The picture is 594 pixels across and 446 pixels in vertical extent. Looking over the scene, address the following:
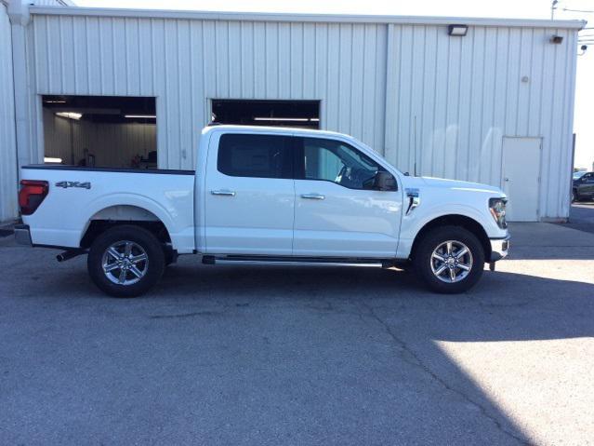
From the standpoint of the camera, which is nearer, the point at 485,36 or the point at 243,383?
the point at 243,383

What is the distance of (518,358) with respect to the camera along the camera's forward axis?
4908 mm

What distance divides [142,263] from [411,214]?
3.43 m

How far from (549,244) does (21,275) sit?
10.1m

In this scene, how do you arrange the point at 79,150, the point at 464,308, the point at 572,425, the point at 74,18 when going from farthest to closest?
1. the point at 79,150
2. the point at 74,18
3. the point at 464,308
4. the point at 572,425

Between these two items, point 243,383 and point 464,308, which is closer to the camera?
point 243,383

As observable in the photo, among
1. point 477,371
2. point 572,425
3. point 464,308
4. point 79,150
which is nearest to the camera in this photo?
point 572,425

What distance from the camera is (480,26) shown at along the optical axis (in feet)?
47.1

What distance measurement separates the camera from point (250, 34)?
14.0 meters

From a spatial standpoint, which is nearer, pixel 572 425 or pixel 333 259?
pixel 572 425

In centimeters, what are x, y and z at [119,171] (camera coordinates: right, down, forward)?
(-217, -62, 666)

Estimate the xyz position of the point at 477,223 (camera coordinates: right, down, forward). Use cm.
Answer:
(235, 1, 711)

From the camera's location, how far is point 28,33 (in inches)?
545

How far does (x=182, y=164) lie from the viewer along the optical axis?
1434 centimetres

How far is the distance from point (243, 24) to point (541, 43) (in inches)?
313

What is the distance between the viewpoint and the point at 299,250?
22.4 ft

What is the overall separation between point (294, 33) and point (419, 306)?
380 inches

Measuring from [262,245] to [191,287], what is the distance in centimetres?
140

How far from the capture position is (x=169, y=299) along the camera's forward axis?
685cm

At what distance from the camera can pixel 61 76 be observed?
1400 centimetres

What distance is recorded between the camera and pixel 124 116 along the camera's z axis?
23.5 metres

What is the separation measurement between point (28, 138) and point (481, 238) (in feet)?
38.7

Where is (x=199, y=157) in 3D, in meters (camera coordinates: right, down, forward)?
(-1.22, -0.81, 6.83)
